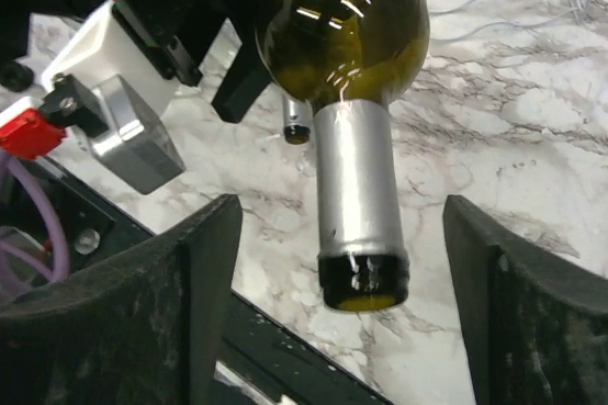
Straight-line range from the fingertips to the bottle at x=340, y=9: 7.2 cm.
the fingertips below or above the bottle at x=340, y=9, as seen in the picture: Below.
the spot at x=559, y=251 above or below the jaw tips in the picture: Below.
